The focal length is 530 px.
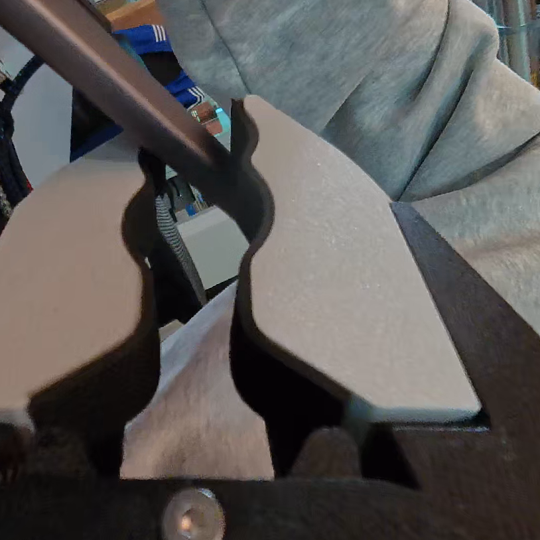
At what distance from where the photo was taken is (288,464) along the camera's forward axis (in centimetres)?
23.8

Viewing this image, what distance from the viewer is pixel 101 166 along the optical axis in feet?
0.328

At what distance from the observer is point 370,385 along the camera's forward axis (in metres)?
0.072

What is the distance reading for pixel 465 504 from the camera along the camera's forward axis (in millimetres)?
64

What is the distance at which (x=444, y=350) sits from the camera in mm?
77

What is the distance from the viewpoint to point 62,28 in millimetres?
78
